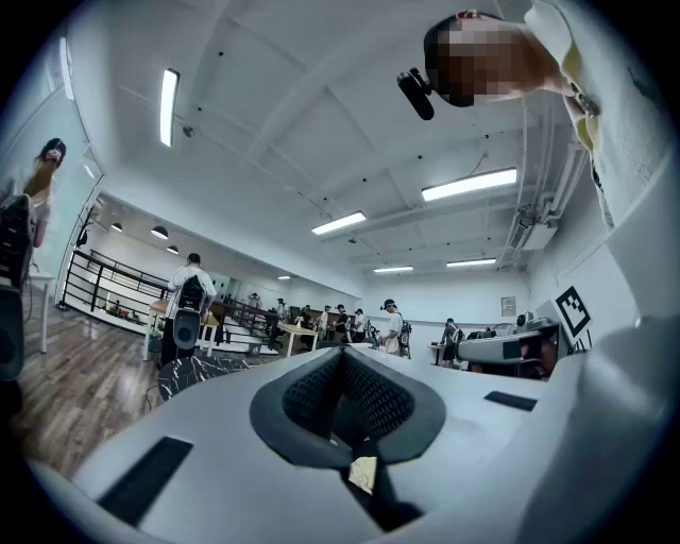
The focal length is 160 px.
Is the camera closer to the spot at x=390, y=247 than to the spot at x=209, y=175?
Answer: no
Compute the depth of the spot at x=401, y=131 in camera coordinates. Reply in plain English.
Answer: Roughly 2.00m.
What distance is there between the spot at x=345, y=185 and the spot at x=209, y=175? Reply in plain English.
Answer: I get 3.14m.
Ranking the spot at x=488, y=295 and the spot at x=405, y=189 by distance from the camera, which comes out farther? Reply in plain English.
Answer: The spot at x=488, y=295 is the farther one.
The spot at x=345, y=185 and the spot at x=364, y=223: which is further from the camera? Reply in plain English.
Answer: The spot at x=364, y=223 is more distant.
